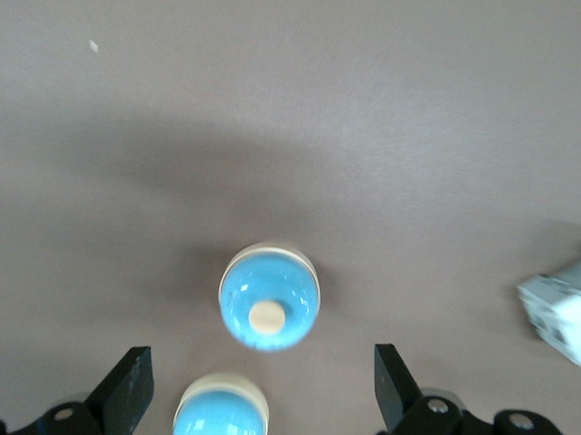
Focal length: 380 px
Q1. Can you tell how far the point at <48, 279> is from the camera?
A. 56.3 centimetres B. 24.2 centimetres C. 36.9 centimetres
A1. B.

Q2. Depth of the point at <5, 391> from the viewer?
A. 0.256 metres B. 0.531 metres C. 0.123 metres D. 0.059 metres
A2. A.

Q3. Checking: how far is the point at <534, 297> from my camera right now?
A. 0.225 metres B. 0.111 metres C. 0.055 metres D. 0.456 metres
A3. A.

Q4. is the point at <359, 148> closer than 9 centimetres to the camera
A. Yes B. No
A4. B.

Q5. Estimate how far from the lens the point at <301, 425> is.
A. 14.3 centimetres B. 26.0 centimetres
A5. B.

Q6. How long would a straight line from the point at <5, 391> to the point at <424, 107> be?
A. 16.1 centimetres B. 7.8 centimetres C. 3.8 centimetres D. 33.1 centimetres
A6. D.

